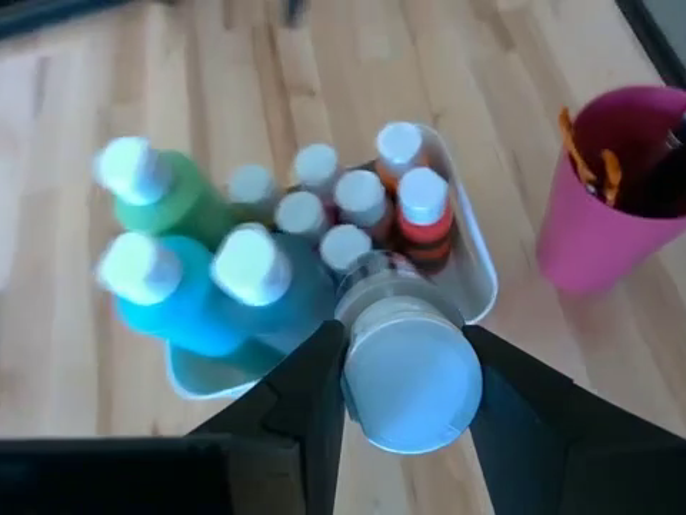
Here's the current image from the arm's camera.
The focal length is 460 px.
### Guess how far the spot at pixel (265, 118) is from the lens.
It's 432 mm away.

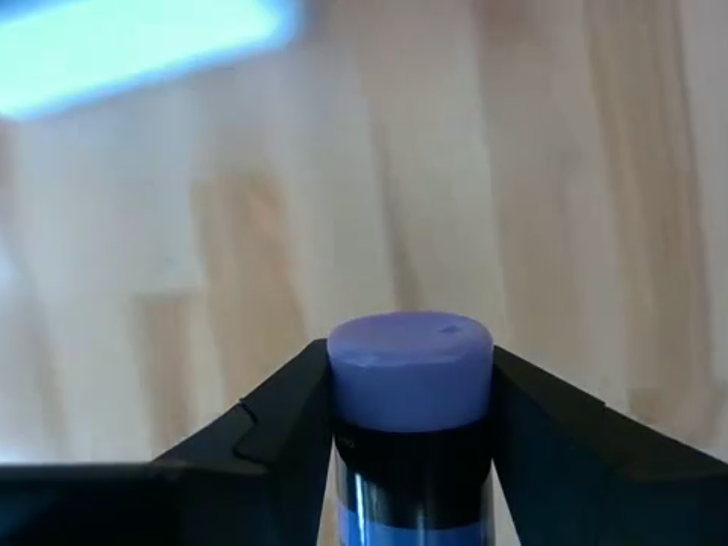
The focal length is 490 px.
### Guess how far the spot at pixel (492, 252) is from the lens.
It's 206 mm away.

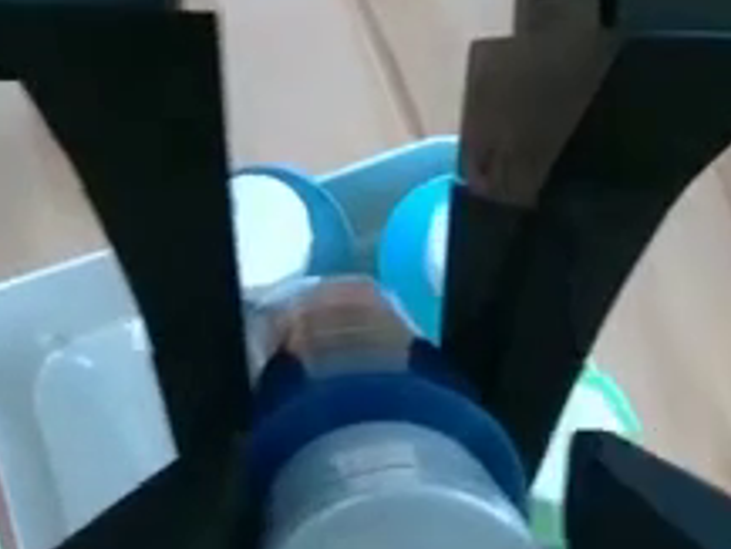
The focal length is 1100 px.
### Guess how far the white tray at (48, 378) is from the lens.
It's 412 mm away.

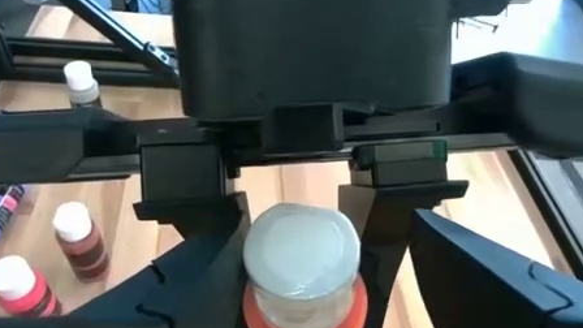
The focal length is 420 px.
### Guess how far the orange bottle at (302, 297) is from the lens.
It's 94 mm away.

